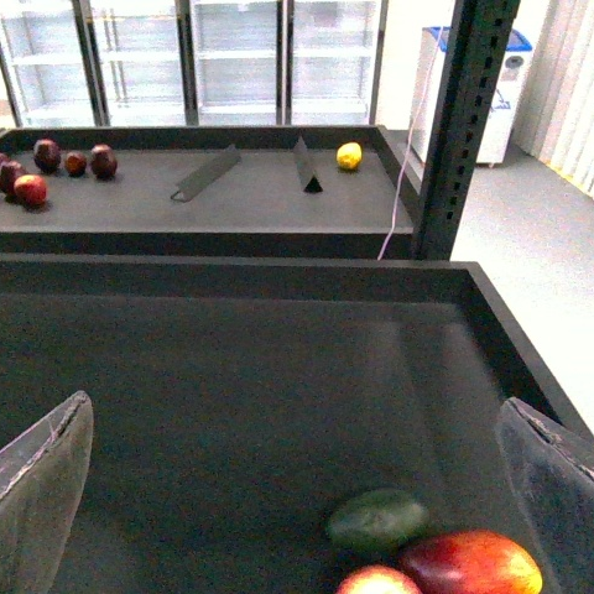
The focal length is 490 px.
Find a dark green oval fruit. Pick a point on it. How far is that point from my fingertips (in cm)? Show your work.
Where the fingertips would meet: pixel (292, 414), depth ≈ 10.0 cm
Dark green oval fruit: pixel (376, 520), depth ≈ 46.9 cm
Ahead = object depth − fingertip depth = 46.9 − 10.0 = 36.9 cm
Right of the fingertips ≈ 11.0 cm
Down from the fingertips ≈ 18.5 cm
Straight-line distance = √(ahead² + right² + down²) = √(36.9² + 11.0² + 18.5²) = 42.7 cm
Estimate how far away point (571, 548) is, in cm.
8.1
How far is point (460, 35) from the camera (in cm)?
67.7
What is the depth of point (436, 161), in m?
0.781
